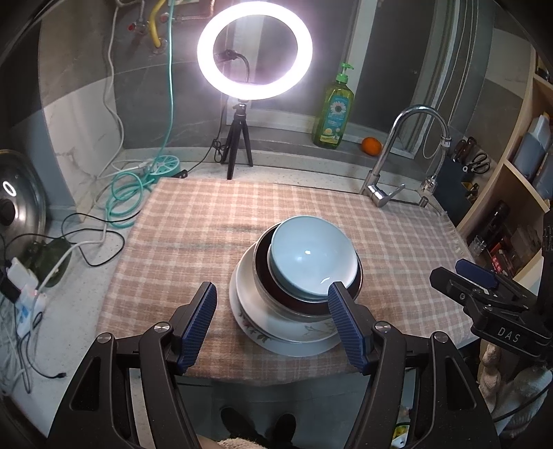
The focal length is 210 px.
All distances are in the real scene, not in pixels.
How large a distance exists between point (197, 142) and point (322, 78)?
47.0 centimetres

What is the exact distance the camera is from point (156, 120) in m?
0.523

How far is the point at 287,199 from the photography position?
1.659 ft

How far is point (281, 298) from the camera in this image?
0.714ft

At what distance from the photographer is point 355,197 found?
1.823 ft

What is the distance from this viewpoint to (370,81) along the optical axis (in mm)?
569

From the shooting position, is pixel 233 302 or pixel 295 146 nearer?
pixel 233 302

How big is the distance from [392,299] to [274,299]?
27.3 cm

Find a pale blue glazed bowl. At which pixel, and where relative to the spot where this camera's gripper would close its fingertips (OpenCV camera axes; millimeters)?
[311, 256], offset (49, -1, 133)

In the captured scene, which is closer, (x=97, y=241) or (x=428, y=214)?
(x=97, y=241)

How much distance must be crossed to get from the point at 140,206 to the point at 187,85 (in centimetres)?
35.7

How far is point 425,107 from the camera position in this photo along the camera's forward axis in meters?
0.356

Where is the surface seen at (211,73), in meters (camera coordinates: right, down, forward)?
(-0.140, -0.355, 0.373)

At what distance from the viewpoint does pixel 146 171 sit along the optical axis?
506 mm

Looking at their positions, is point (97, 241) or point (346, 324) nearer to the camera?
point (346, 324)

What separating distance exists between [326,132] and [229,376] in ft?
2.129

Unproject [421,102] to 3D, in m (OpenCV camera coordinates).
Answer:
(0.627, -0.538, 0.610)

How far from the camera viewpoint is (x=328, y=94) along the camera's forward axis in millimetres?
507

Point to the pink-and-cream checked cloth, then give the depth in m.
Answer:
[214,221], 0.421 m
